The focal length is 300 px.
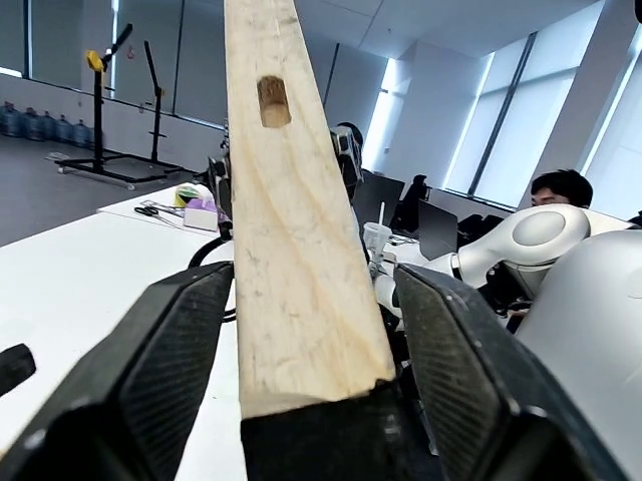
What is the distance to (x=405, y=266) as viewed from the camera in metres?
0.097

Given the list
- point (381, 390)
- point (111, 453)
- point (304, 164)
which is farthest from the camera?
point (304, 164)

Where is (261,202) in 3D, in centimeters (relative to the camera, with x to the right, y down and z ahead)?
(-2.0, -1.8, 10.3)

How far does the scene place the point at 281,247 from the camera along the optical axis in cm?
9.4

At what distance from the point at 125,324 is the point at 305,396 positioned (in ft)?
0.139

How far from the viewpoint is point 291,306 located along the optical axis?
0.085m

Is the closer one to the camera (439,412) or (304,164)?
(439,412)

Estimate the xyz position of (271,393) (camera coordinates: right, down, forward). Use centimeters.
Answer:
(-1.2, 3.3, 7.3)

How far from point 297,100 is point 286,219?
0.051 m

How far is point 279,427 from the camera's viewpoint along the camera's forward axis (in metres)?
0.070

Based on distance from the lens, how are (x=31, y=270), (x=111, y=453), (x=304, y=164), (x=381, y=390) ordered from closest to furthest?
(x=111, y=453) < (x=381, y=390) < (x=304, y=164) < (x=31, y=270)

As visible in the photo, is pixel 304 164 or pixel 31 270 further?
pixel 31 270

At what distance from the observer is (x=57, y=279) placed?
1.719 feet

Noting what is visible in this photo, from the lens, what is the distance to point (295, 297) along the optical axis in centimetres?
8.6

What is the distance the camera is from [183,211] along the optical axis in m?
1.018

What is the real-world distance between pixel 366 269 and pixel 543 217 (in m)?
0.327

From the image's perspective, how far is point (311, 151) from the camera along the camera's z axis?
0.108 meters

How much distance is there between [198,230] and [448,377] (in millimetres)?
940

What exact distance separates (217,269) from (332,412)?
5.4 cm

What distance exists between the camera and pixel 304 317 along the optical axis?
8.3cm

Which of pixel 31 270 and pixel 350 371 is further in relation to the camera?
pixel 31 270

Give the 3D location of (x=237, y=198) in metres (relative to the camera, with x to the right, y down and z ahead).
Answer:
(-0.029, -0.020, 0.105)

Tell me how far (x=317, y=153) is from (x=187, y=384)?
0.268ft
